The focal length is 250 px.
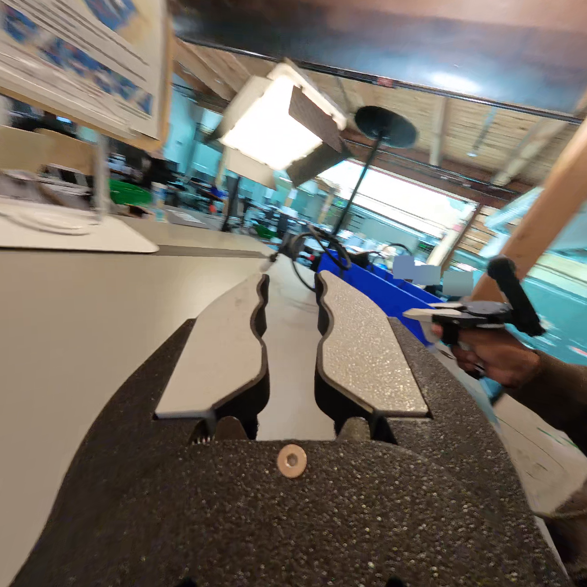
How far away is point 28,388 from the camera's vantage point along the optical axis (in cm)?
15.3

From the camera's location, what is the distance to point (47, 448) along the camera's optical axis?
0.131 metres

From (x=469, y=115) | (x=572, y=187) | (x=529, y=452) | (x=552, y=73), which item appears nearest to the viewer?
(x=529, y=452)

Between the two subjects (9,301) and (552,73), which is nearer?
(9,301)

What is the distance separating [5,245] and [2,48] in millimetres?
223

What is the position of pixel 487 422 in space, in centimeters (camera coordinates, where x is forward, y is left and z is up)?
(6.0, -4.7, -3.2)

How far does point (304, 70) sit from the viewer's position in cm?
428.1

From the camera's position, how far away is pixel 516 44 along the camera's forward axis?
1.502 m

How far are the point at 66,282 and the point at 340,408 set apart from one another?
31.4 centimetres

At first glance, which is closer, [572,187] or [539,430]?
[539,430]

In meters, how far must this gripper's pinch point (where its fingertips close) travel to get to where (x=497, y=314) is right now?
0.377

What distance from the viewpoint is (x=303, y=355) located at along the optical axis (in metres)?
0.321

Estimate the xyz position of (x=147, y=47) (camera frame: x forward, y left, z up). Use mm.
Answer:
(387, 229, 387)

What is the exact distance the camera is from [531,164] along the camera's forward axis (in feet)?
13.250

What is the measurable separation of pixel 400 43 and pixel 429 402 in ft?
8.663

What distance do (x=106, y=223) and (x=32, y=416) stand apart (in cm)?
39.5

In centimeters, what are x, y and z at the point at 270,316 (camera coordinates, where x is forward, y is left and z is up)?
(37.9, 3.5, -3.6)

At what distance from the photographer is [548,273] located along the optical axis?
3.931 meters

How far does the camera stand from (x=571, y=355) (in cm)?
315.8

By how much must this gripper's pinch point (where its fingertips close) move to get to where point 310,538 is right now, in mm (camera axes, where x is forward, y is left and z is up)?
(-104, -3, -50)

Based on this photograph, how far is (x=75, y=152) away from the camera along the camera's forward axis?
1.583 meters

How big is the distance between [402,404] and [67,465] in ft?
0.561

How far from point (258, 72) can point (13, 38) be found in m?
5.783

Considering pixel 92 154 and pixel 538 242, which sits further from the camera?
pixel 92 154

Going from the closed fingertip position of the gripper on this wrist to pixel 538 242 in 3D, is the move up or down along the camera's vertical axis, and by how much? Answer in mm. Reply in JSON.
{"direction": "up", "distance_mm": 276}

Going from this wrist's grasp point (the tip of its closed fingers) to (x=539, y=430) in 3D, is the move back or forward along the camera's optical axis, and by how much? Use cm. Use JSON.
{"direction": "forward", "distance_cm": 49.2}

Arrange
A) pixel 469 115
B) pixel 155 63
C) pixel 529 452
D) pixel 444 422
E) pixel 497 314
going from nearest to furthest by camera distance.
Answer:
pixel 444 422 < pixel 497 314 < pixel 155 63 < pixel 529 452 < pixel 469 115
